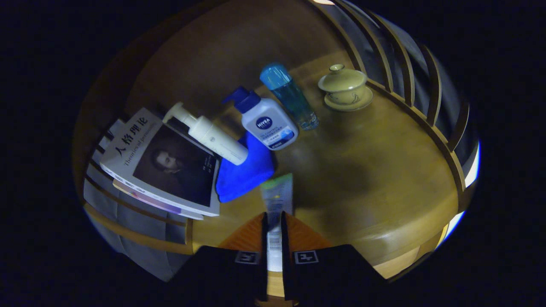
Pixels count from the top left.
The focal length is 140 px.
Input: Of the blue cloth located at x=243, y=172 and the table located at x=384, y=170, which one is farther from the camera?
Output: The blue cloth is deeper.
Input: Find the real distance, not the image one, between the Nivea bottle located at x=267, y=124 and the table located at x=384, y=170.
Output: I'd say 175 mm.
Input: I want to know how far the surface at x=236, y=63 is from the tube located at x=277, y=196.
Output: About 275 mm.
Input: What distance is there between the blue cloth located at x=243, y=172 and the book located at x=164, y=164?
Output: approx 155 mm
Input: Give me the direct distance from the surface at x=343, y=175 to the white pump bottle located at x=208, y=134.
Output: Close to 220 mm.
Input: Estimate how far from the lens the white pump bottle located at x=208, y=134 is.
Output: About 215 mm from the camera.
